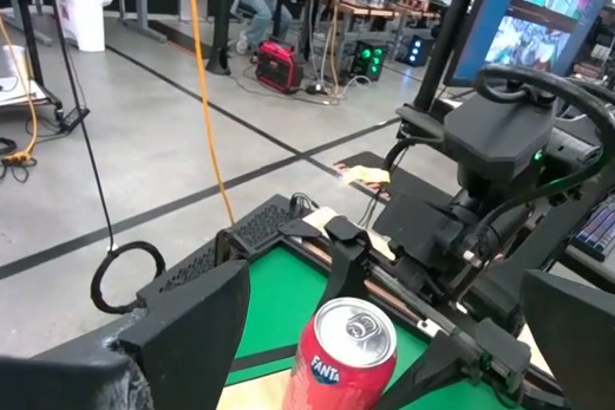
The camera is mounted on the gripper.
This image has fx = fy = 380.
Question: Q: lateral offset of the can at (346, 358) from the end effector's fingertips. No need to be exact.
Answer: 0.01 meters to the left

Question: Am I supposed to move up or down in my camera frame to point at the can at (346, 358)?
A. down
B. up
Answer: A.

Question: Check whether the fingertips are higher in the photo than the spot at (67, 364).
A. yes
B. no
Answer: A.

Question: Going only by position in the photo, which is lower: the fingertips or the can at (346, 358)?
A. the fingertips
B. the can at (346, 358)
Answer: B.

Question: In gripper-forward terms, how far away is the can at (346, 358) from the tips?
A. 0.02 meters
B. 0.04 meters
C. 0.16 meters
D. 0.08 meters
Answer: D.

